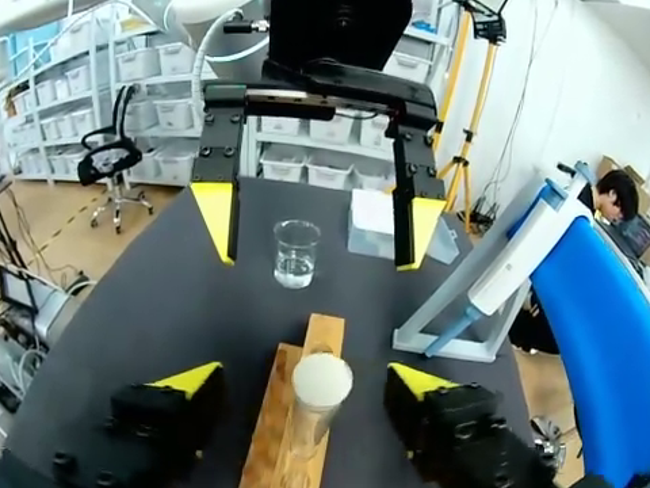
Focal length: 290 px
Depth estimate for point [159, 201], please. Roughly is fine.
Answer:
About 194 centimetres
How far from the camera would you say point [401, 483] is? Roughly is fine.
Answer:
About 21 centimetres
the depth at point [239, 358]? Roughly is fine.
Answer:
About 32 centimetres
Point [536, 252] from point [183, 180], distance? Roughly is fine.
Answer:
About 222 centimetres
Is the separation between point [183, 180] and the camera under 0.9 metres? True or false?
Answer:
False
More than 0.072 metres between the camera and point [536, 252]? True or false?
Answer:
True
